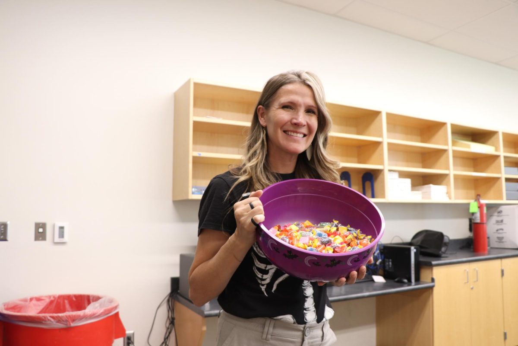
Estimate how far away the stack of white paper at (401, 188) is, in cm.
324.8
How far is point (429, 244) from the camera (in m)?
3.20
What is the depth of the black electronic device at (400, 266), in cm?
293.6
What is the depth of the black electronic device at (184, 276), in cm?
238.3
